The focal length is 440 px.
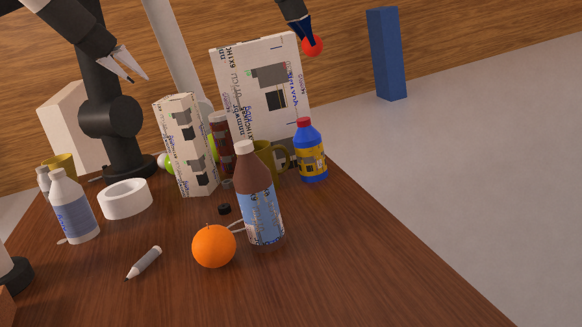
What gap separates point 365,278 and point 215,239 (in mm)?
234

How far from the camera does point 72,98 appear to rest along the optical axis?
6.888ft

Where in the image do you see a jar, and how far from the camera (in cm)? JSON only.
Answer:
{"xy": [223, 141], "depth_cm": 103.4}

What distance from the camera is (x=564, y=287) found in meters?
1.351

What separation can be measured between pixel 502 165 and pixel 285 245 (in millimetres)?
1762

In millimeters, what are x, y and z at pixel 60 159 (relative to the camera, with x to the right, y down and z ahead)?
(-651, -10, 1248)

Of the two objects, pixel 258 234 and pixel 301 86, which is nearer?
pixel 258 234

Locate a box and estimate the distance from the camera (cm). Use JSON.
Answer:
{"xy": [187, 144], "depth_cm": 93.5}

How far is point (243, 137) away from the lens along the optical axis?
3.212 feet

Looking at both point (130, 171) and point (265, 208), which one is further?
point (130, 171)

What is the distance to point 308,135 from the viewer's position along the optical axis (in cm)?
90.2

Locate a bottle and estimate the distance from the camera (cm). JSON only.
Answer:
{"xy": [257, 200], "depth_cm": 68.6}

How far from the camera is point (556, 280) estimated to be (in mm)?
1382

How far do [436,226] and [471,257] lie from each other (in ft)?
0.772

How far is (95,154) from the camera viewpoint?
2.216m

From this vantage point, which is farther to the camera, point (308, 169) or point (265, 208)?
point (308, 169)

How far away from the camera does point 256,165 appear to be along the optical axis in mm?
681

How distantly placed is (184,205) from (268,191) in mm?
331

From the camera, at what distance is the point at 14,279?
0.751 meters

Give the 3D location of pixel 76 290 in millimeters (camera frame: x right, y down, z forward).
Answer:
(-357, 211, 734)
